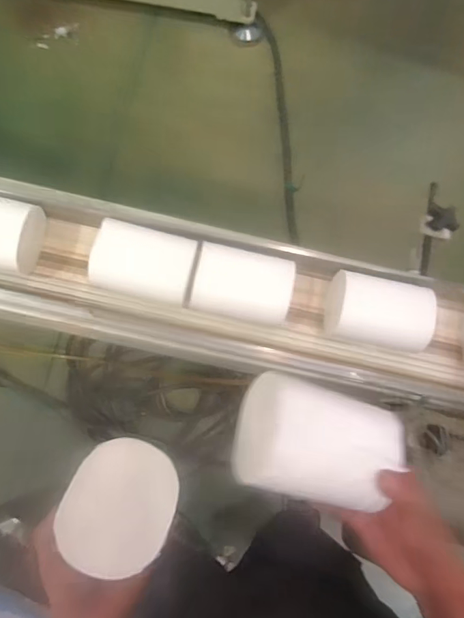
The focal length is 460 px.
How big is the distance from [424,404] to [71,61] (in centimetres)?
206.4

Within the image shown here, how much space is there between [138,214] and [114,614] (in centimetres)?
53.4

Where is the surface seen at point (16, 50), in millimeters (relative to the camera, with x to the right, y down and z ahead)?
(-962, -1154, 2043)

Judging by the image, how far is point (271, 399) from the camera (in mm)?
398

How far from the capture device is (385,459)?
0.398 meters

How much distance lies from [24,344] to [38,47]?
1.351 metres

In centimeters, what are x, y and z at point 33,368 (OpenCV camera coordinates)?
(-70.2, 20.9, 162.5)

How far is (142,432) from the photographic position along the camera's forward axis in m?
1.557

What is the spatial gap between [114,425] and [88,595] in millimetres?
1158

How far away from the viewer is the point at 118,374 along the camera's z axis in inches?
62.77

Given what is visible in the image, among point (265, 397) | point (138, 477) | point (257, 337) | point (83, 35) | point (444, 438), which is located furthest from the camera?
point (83, 35)

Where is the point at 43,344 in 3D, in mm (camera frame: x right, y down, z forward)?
(-671, 127, 1630)

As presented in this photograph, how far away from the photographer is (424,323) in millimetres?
611

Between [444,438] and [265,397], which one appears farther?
[444,438]

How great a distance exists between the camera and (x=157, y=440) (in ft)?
5.114

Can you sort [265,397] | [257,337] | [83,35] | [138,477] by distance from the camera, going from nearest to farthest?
[138,477] < [265,397] < [257,337] < [83,35]

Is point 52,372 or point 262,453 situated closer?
point 262,453

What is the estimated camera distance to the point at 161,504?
35.3 cm

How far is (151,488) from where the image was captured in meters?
0.356

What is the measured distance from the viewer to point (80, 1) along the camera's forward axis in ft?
6.600

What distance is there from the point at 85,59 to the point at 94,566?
2.158 m

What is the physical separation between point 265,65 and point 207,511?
1.772m

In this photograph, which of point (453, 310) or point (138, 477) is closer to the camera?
point (138, 477)
